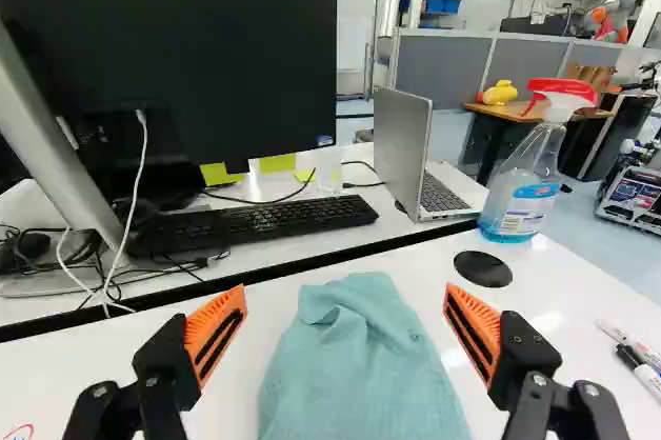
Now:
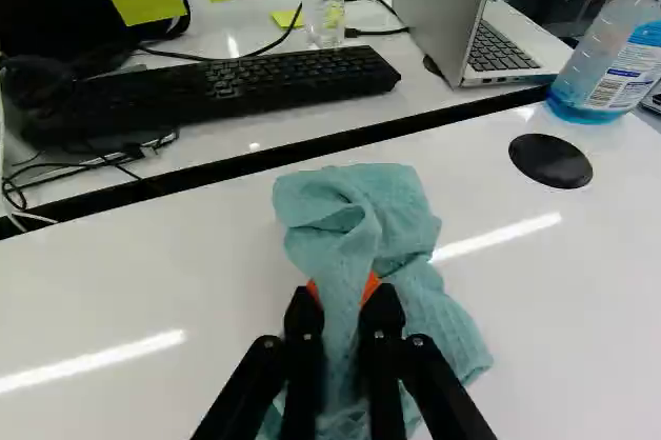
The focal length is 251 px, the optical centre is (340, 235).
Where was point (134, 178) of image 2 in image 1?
[198, 280]
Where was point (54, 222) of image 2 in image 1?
[135, 310]
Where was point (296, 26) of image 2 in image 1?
[311, 181]
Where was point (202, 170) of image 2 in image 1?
[245, 275]
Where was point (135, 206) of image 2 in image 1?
[198, 300]
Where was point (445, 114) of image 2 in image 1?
[409, 238]
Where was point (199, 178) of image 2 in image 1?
[243, 281]
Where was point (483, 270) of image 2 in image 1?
[438, 343]
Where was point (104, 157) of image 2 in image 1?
[180, 266]
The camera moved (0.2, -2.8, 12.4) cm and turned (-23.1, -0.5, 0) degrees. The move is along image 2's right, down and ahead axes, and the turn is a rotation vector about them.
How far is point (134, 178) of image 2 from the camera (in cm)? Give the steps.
In image 1: (198, 280)
Lens distortion: small
With the camera's turn undone = (198, 280) rotated by (23.1, 0.5, 0) degrees = (200, 177)
Shift in x = 200 - 134 = 66 px
Pixels from centre = 200 - 340 = -140 px
Depth = (focal length * move right - pixels from centre * move ahead) / shift = (251 * 0.2 - (-140) * 12.4) / 66 = (50.2 - (-1736)) / 66 = 1786.2 / 66 = 27.1 cm
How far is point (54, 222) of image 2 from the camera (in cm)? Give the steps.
In image 1: (135, 310)
Lens distortion: too large to triangulate
Estimated depth ≈ 25.2 cm
